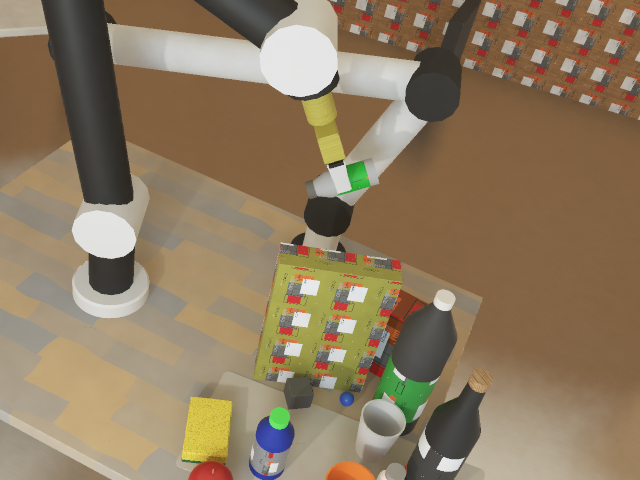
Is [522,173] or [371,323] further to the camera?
[522,173]

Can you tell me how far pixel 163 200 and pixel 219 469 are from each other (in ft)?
2.342

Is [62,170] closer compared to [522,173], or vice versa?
[62,170]

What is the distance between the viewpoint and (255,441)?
44.49 inches

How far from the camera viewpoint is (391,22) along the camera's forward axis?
3.880 meters

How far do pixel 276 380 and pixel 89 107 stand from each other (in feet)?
1.873

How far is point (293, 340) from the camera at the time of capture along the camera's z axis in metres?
1.241

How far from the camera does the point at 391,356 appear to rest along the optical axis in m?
1.206

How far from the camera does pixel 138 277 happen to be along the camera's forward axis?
1.392 metres

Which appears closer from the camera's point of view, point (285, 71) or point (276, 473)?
point (285, 71)

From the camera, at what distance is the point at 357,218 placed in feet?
9.082

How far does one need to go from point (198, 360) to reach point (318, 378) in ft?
0.720

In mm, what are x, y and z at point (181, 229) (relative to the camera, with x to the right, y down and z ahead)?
(-298, -23, 1567)

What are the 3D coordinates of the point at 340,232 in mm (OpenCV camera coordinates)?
(41, -15, 1449)

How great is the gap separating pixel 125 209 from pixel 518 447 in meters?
1.436

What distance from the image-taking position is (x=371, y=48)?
3870mm

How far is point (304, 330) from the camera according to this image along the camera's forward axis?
1.224 m
